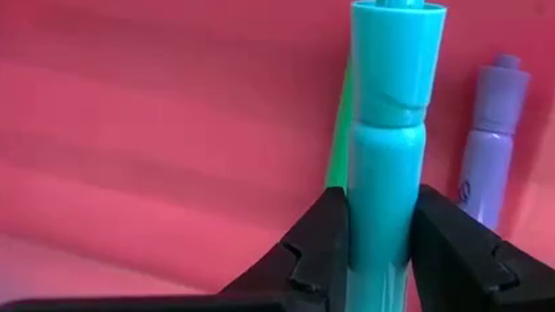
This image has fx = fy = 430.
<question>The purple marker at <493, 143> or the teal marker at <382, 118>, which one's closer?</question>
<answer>the teal marker</answer>
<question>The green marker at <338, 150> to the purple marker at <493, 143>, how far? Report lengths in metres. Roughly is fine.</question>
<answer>0.06 m</answer>
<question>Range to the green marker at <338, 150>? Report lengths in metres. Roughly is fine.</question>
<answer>0.16 m</answer>
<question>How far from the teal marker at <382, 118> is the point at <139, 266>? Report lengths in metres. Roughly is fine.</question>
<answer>0.15 m</answer>
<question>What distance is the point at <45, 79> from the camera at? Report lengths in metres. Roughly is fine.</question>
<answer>0.19 m</answer>
